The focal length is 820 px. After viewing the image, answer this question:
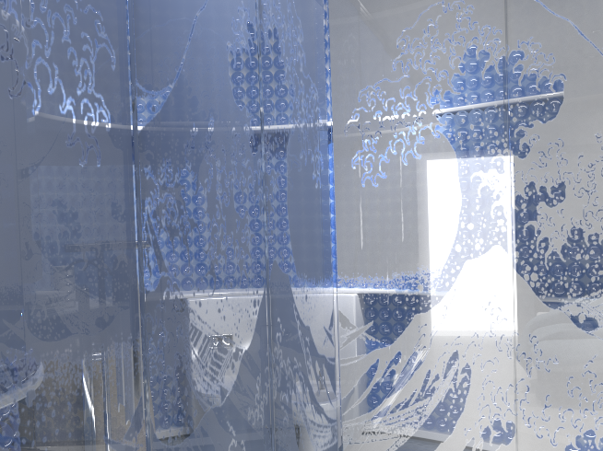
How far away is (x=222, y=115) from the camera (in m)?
2.87

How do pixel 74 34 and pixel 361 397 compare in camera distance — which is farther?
pixel 361 397

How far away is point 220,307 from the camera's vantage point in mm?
2788

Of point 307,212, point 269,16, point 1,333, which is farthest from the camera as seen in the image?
point 307,212

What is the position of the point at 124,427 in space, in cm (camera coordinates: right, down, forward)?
(-47, 54, 215)

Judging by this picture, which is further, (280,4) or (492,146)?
(492,146)

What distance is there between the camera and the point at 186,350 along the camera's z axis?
2497mm

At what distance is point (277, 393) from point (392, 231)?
3.97 feet

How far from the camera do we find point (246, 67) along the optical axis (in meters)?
3.13

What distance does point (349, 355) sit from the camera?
422 cm

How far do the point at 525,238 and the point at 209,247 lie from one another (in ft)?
6.22

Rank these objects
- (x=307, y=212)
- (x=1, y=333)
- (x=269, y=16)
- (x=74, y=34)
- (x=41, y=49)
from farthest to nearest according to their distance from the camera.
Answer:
(x=307, y=212) > (x=269, y=16) > (x=74, y=34) > (x=41, y=49) > (x=1, y=333)

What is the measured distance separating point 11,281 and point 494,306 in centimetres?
281

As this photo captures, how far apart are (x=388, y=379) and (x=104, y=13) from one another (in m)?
2.62

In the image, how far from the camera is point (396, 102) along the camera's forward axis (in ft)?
13.6

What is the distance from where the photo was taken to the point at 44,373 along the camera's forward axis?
1.80m

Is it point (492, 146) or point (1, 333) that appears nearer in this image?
point (1, 333)

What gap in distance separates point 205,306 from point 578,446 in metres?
2.25

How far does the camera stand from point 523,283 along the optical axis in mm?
4008

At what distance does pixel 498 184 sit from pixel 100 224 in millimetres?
2445

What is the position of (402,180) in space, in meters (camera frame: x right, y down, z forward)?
(0.51, -0.22, 4.13)

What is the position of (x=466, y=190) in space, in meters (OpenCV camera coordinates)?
(0.81, -0.17, 4.05)

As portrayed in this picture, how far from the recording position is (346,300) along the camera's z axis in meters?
4.21
